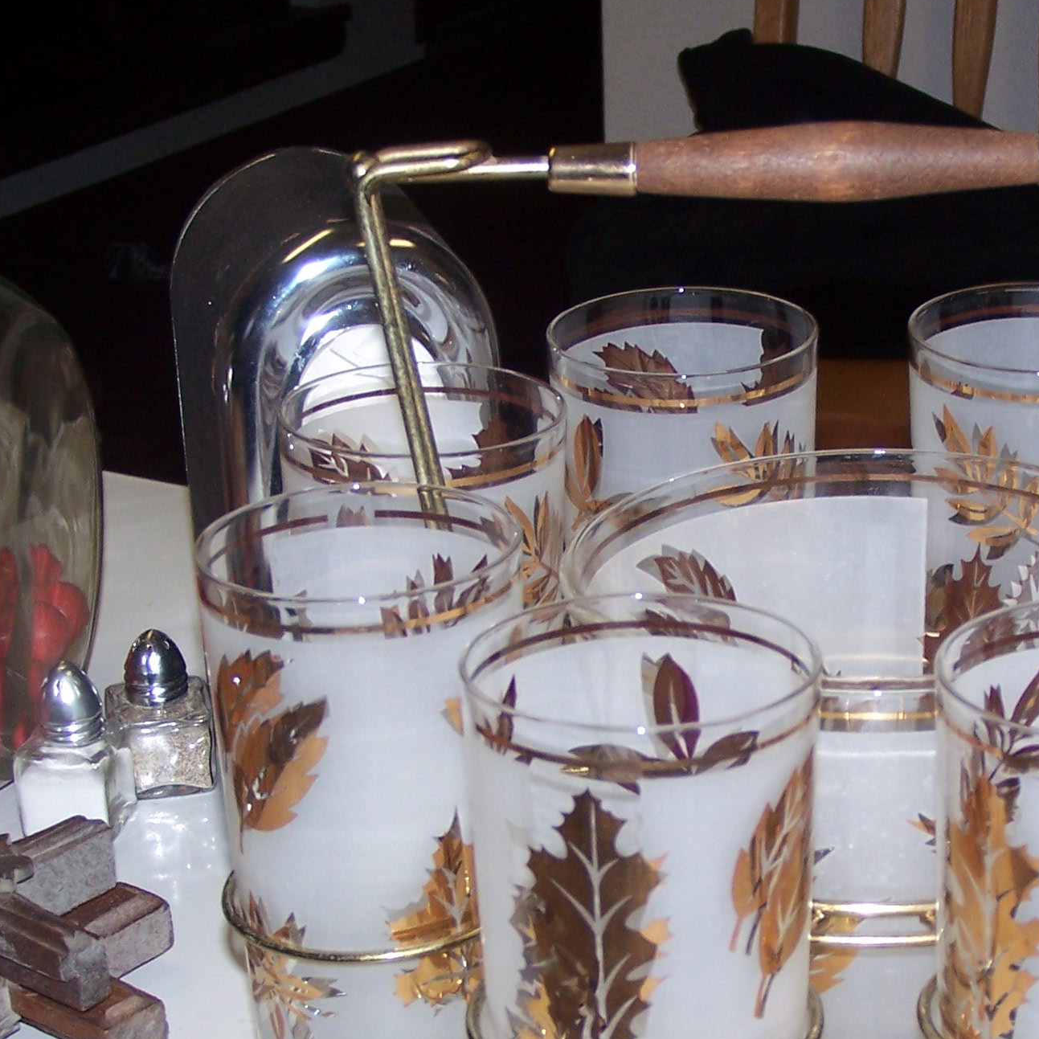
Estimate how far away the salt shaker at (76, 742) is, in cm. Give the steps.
Edge pixels: (65, 661), (65, 819)
Real span: about 4.5 cm
Span in the image = 819 - 661 = 158 px
Focal length: about 3050 px
Depth = focal length * real span / span in the image = 3050 * 4.5 / 158 = 86.9 cm
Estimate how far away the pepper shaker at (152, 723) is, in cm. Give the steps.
Edge pixels: (150, 629), (168, 795)
Real span: about 4.9 cm
Span in the image = sqrt((168 - 150)^2 + (795 - 629)^2) = 167 px
Depth = focal length * real span / span in the image = 3050 * 4.9 / 167 = 89.5 cm
